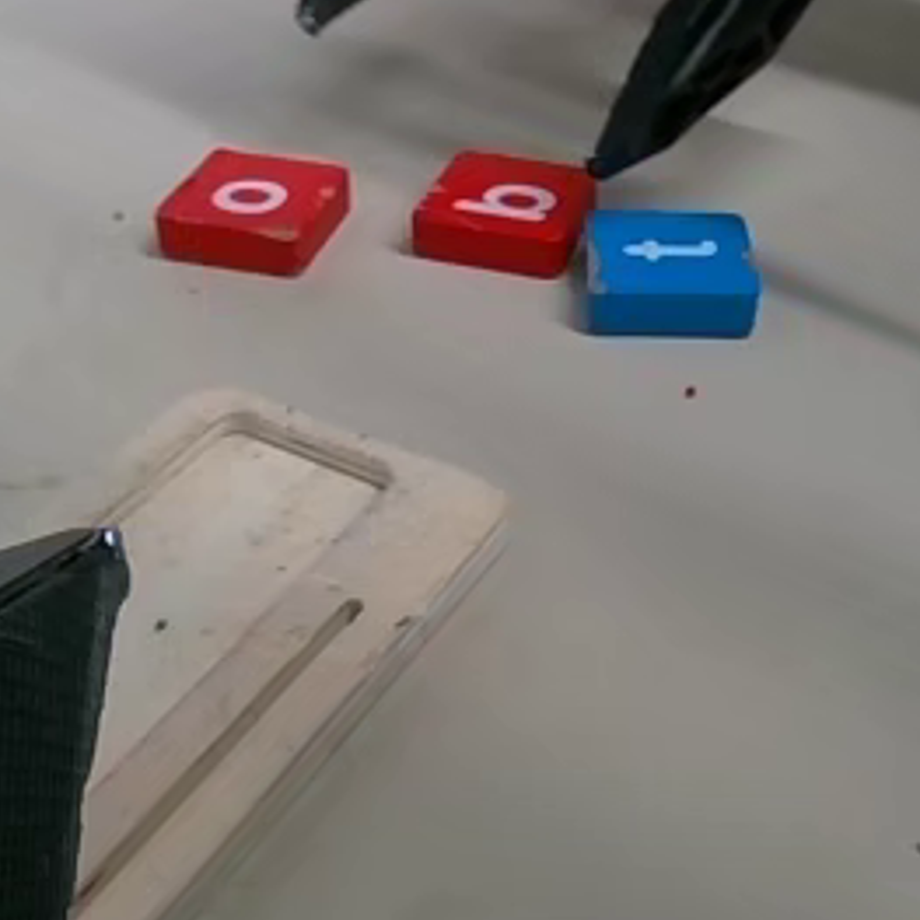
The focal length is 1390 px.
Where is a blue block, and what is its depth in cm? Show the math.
Position in the image: (666, 271)
Opposite edges: (588, 271), (755, 276)
Apparent size = sqrt((755 - 588)^2 + (276 - 271)^2) = 167 px
Physical size: about 3.0 cm
Distance from the camera = focal length * physical size / apparent size = 1390 * 3.0 / 167 = 25.0 cm
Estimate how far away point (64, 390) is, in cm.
23.3
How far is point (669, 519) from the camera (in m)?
0.210
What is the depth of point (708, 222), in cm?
25.8
